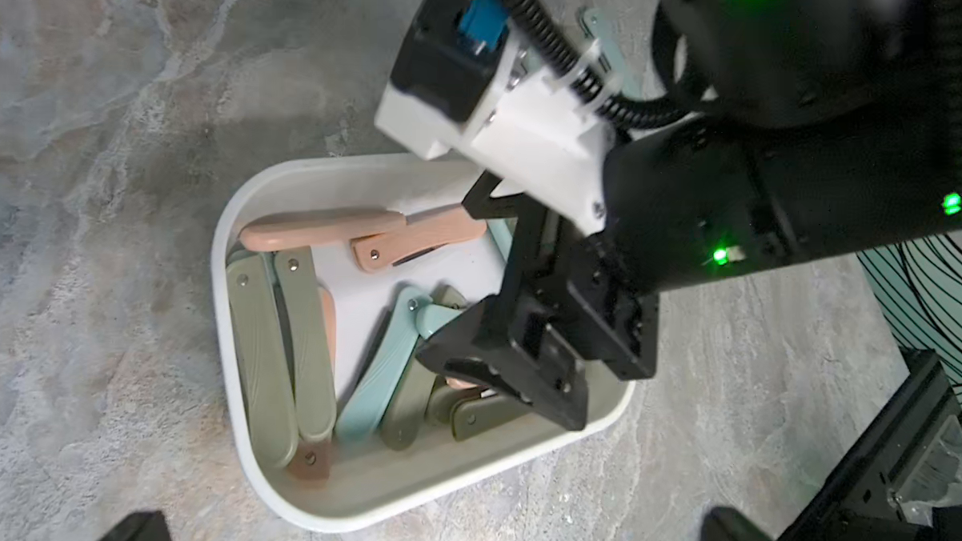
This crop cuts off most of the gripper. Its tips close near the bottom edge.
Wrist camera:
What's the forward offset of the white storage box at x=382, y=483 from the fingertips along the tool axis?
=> Approx. 13.0 centimetres.
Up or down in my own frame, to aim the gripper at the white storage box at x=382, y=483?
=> Down.
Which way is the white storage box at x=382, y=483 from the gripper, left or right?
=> Left.
